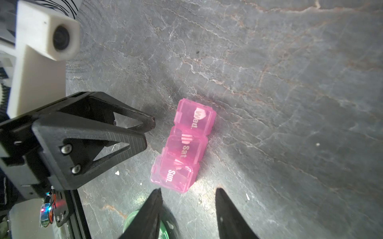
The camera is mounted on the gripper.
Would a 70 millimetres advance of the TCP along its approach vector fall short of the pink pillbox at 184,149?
Nope.
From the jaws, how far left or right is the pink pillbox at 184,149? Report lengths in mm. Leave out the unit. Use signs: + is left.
+5
